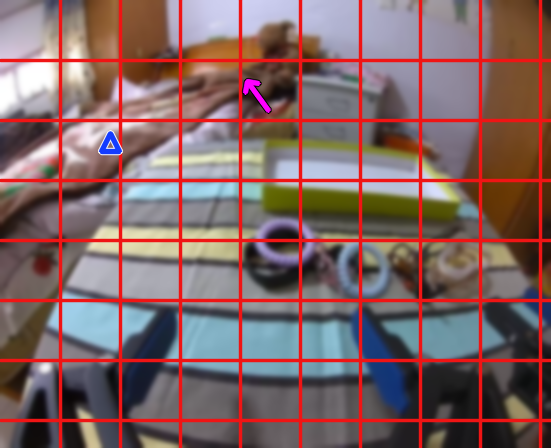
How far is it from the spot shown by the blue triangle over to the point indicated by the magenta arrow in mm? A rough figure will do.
754
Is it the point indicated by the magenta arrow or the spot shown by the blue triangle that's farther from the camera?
point indicated by the magenta arrow
